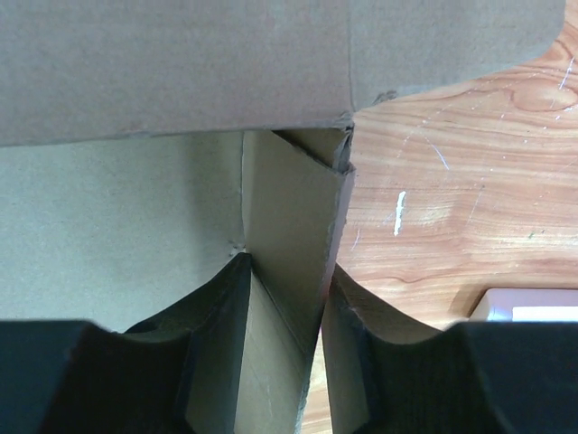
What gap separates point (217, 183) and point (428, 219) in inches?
4.58

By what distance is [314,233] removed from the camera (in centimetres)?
10.1

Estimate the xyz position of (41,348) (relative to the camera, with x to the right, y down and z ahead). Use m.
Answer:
(-0.023, 0.012, 0.032)

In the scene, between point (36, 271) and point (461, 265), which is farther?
point (461, 265)

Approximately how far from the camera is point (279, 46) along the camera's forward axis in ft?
0.239

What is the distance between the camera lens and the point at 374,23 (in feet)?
0.255

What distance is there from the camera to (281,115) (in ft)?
0.257

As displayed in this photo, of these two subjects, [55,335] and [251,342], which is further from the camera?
[251,342]

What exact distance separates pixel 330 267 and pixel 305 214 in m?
0.017

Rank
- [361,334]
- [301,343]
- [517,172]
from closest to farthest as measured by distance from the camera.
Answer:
[361,334], [301,343], [517,172]

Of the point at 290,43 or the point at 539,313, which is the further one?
the point at 539,313

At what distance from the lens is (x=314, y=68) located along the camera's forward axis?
0.077 meters

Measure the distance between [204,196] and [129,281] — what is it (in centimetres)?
5.0

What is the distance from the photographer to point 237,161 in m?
0.139

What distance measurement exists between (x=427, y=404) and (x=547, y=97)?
18.9cm

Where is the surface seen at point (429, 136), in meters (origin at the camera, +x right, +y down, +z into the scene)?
(0.067, -0.036, 0.163)

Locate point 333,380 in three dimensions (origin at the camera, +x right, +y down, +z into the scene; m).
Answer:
(0.014, 0.047, 0.100)

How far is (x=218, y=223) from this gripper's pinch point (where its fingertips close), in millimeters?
28

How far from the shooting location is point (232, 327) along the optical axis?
101 mm

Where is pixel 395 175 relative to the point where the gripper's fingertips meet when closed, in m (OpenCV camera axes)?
(0.059, -0.038, 0.020)

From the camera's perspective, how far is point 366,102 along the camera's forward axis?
8.4 centimetres

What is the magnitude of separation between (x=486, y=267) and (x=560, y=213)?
5.7cm

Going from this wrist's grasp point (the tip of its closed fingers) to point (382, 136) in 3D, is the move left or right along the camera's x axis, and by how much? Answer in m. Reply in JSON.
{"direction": "right", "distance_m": 0.049}

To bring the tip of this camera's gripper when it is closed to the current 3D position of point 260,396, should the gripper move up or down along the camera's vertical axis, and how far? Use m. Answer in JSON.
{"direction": "down", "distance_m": 0.066}

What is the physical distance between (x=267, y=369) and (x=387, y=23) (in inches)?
5.30

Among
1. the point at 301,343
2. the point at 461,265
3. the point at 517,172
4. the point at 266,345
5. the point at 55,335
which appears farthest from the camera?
the point at 461,265

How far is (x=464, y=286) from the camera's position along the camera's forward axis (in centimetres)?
22.9
